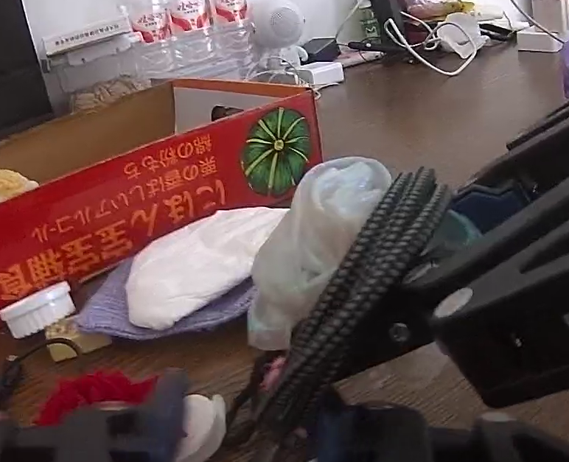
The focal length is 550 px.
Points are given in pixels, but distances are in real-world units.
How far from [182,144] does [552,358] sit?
27.9 centimetres

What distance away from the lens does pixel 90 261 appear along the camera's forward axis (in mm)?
309

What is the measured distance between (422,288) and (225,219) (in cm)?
22.0

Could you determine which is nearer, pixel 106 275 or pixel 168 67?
pixel 106 275

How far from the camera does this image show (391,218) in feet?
0.41

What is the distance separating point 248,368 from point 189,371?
2.6 cm

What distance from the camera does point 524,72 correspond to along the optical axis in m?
0.65

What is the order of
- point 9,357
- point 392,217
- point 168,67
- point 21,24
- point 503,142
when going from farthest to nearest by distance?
point 168,67, point 21,24, point 503,142, point 9,357, point 392,217

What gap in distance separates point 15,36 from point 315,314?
584 millimetres

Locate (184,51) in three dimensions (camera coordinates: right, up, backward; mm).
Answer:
(-136, 249, -727)

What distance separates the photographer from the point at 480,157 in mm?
404

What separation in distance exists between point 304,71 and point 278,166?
0.39 metres

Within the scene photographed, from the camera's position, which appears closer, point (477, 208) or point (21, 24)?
point (477, 208)

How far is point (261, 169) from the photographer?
0.36 meters

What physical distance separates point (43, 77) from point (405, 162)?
0.46 metres

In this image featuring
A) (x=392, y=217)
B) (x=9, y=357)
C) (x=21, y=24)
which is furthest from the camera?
(x=21, y=24)

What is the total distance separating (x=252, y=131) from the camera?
352 millimetres

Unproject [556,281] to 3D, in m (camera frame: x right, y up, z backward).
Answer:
(0.037, -0.007, -0.069)

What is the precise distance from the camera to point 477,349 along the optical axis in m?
0.08

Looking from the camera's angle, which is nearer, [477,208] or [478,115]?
[477,208]

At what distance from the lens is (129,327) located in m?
0.24

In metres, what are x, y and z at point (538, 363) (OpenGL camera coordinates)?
(0.039, -0.020, -0.076)

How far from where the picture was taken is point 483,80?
2.097 ft
